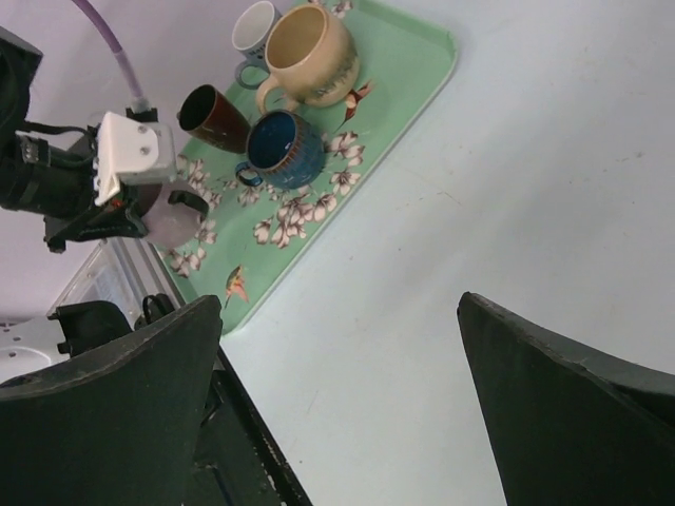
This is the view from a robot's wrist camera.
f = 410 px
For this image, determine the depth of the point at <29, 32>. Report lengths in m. ~0.489 metres
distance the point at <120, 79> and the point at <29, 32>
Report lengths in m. ~0.108 metres
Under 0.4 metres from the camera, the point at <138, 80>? No
